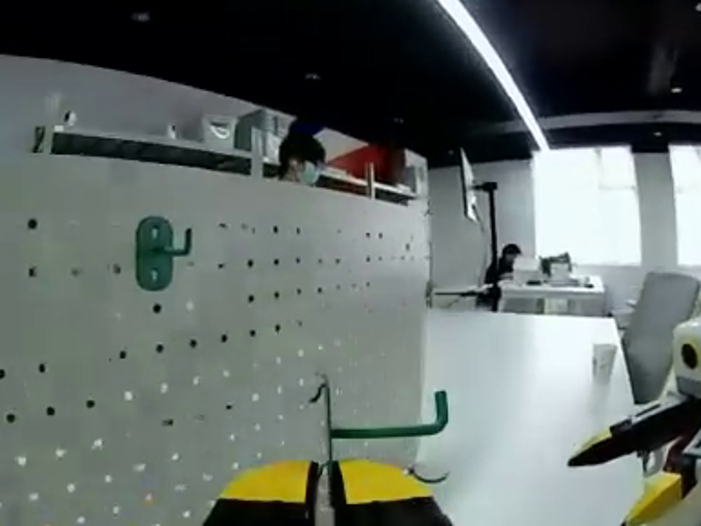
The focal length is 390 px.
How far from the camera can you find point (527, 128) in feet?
15.39

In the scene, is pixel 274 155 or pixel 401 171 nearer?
pixel 274 155

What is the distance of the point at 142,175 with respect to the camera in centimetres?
20.5

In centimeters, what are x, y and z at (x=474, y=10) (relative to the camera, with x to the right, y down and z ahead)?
(103.5, -203.2, 250.1)

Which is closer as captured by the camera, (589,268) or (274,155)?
(274,155)

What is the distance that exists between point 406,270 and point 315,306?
0.17 meters

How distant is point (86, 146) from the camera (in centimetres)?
189.4

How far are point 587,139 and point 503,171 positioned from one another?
144.5 cm

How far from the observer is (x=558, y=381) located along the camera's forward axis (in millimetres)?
829

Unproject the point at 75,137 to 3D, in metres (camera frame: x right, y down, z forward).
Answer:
(-1.536, -0.740, 1.693)

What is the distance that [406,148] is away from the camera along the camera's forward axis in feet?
17.38

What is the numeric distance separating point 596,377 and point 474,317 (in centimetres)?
101.9

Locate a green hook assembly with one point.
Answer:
[390, 432]

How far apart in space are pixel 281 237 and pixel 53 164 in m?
0.18

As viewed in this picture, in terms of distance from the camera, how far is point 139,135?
6.597 ft

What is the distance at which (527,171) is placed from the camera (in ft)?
17.08

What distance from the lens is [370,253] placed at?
40.5cm

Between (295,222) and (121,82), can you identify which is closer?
(295,222)
